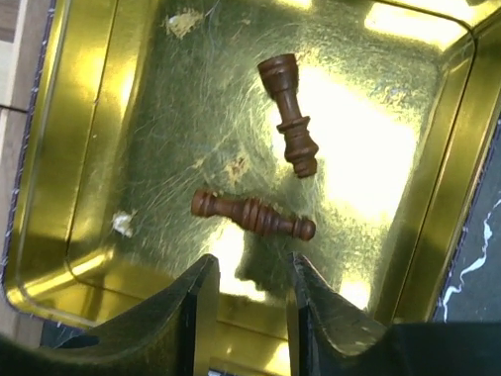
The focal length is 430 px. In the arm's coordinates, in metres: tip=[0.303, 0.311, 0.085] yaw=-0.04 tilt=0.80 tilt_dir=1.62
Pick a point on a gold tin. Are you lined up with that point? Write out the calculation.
Gold tin: at (64, 149)
Spot straight below the gripper: (267, 239)
Error right in the picture ≈ -0.086 m
Error up in the picture ≈ 0.043 m
Picture right, in the arm's axes = (cos(yaw), sin(yaw)) = (cos(-0.04), sin(-0.04)) = (0.999, -0.040)
Picture up, in the arm's axes = (-sin(yaw), cos(yaw)) = (0.040, 0.999)
Move = error right * picture right + error up * picture up = -0.086 * (0.999, -0.040) + 0.043 * (0.040, 0.999) = (-0.084, 0.046) m
Goal = tip + move = (0.303, 0.311) + (-0.084, 0.046) = (0.219, 0.357) m
Length of the move = sqrt((-0.084)^2 + 0.046^2) = 0.096 m
Lined up (within 0.02 m)? 0.096 >= 0.02, so no
